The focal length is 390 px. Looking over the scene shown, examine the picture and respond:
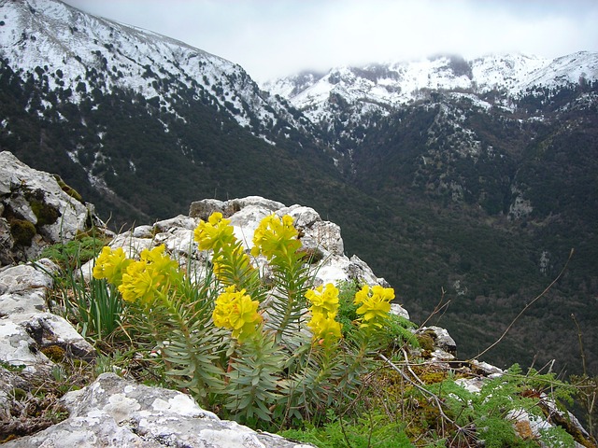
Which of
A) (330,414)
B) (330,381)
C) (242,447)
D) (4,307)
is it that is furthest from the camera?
(4,307)

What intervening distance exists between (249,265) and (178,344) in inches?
31.6

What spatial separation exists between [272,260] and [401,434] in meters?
1.09

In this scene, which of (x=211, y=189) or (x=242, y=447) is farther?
(x=211, y=189)

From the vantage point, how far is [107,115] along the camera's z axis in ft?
255

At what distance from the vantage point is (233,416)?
2109 mm

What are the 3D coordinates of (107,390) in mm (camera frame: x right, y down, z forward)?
(-783, 683, 1607)

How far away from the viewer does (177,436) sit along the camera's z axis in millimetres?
1366

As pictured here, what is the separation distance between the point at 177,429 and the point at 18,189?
288 inches

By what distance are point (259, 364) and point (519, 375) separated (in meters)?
1.80

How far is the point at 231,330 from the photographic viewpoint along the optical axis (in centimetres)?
224

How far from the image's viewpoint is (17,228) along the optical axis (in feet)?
20.9

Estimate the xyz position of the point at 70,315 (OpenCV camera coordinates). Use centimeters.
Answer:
(-209, 84, 359)

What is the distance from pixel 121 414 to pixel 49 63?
94089 millimetres

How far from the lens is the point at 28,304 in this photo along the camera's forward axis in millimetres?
3338

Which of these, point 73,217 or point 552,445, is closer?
point 552,445

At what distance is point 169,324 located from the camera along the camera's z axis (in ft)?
8.15

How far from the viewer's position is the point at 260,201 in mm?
7973

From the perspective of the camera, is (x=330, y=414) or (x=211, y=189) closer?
(x=330, y=414)

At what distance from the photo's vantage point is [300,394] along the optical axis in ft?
7.23

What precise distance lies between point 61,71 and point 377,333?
93.4 m

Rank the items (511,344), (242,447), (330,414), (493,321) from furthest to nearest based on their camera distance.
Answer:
(493,321) > (511,344) > (330,414) > (242,447)

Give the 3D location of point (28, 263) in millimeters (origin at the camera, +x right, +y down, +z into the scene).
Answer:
(-3248, 477, 4711)
